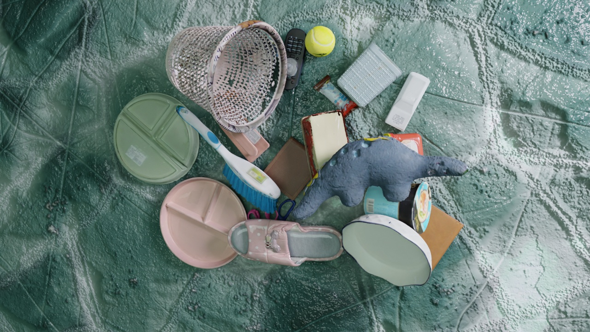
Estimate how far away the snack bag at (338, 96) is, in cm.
95.1
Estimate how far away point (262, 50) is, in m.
0.949
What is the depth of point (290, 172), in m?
0.972
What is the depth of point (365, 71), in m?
0.860
